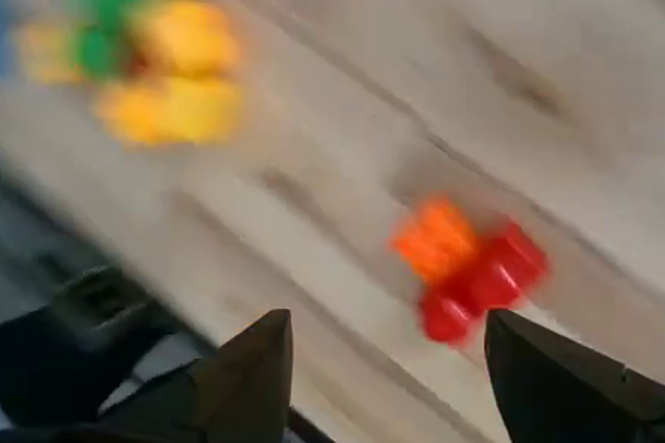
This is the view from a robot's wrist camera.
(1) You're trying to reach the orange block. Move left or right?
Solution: right
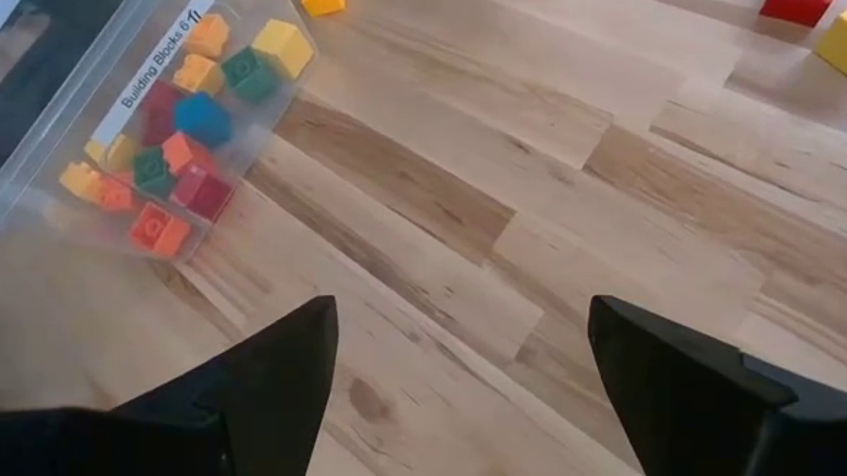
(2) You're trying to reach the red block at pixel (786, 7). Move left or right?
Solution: right
